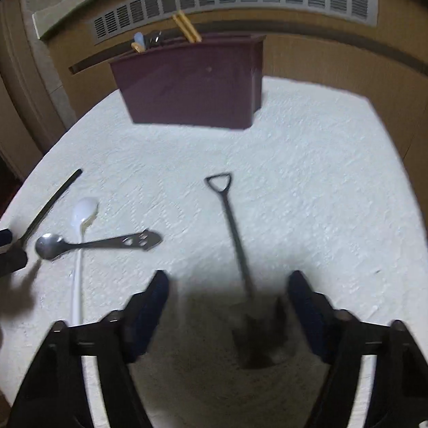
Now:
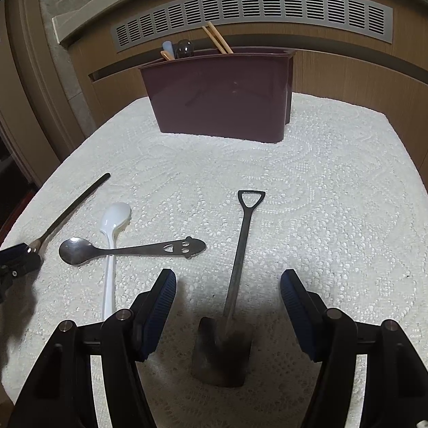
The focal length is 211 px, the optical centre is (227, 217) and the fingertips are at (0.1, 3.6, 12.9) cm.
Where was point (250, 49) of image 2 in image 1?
[218, 37]
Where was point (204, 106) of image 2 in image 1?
[172, 95]
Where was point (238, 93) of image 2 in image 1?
[206, 81]
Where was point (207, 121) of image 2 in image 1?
[178, 110]
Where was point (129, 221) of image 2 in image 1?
[95, 215]
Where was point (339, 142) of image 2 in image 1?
[311, 128]
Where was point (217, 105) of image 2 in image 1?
[184, 93]
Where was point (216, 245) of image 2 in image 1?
[173, 236]
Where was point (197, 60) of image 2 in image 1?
[166, 50]
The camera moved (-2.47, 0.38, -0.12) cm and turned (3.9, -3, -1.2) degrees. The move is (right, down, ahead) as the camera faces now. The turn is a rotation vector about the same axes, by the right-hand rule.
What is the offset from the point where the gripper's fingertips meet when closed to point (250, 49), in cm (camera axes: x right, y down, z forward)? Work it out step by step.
In image 1: (218, 37)
Lens distortion: too large to triangulate
Depth by eye ≈ 20.3 cm
Right of the camera ≈ 2.8 cm
Down from the camera ≈ -21.2 cm
From the fingertips = (right, down, depth) − fingertips = (2.8, -21.2, 20.3) − (0.1, 3.6, 12.9) = (2.7, -24.8, 7.4) cm
Would closing now pinch that exact spot? no
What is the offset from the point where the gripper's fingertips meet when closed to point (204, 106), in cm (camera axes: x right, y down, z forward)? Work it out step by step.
In image 1: (172, 95)
Lens distortion: too large to triangulate
Depth by eye ≈ 21.8 cm
Right of the camera ≈ -2.7 cm
Down from the camera ≈ -12.8 cm
From the fingertips = (right, down, depth) − fingertips = (-2.7, -12.8, 21.8) − (0.1, 3.6, 12.9) = (-2.8, -16.4, 8.9) cm
Would closing now pinch that exact spot? no
